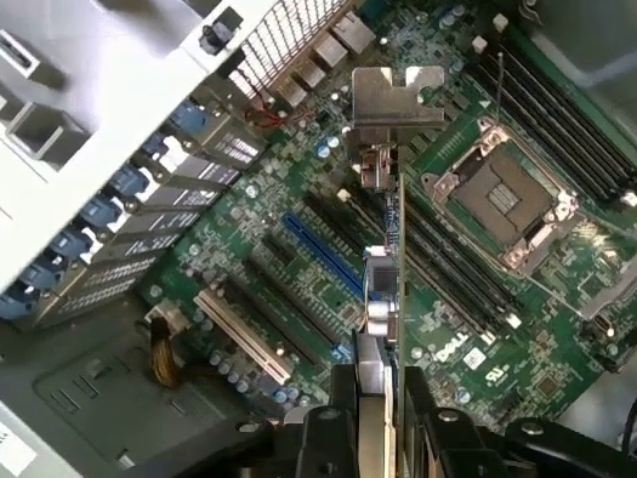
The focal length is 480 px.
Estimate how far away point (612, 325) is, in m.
0.325
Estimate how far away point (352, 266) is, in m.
0.337
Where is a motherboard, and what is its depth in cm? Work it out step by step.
Pixel: (553, 245)
Endpoints: (285, 125), (580, 393)
Span in pixels = sqrt((580 - 285)**2 + (393 - 125)**2) = 399 px
Real span ~ 28.5 cm
Distance = focal length * real span / span in pixels = 480 * 28.5 / 399 = 34.3 cm
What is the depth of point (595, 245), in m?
0.335
